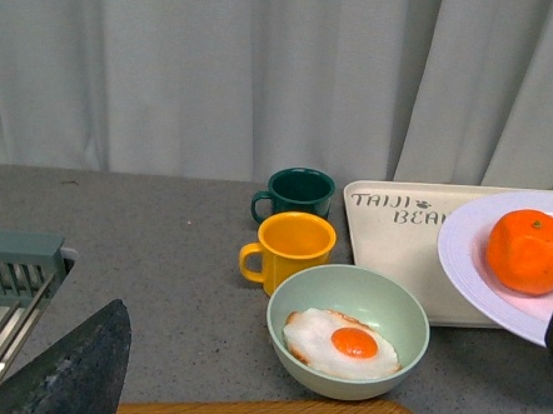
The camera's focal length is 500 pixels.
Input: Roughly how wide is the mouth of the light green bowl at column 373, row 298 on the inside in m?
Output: 0.126 m
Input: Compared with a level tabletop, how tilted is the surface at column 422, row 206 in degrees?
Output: 3°
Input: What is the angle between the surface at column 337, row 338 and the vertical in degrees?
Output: 85°
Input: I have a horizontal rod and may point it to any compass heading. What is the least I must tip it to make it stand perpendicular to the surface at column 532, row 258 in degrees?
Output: 40°
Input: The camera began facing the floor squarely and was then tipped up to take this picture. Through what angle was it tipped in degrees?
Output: 59°
